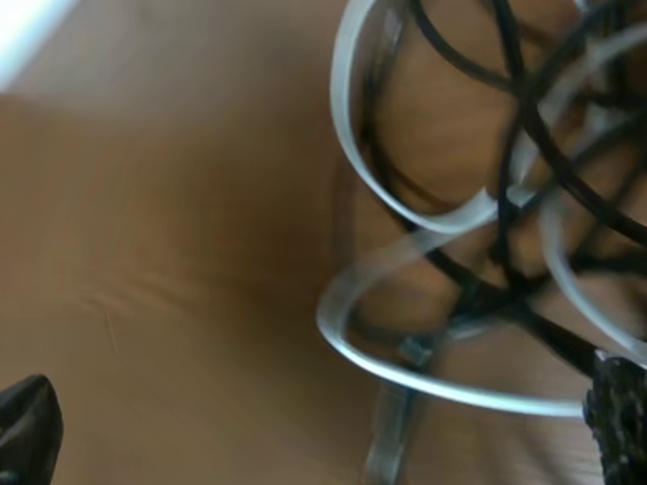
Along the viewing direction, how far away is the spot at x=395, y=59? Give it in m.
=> 0.246
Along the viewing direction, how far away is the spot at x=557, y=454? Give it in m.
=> 0.183
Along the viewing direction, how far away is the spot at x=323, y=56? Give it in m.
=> 0.282
